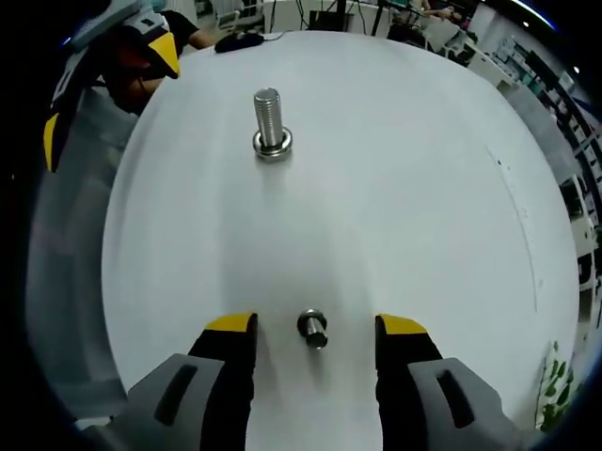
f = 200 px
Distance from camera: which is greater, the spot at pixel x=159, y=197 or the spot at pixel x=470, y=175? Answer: I'd go with the spot at pixel x=470, y=175.
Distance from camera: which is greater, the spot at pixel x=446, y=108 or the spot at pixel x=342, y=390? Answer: I'd go with the spot at pixel x=446, y=108.
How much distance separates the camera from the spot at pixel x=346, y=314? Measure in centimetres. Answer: I'd say 13.6 cm.
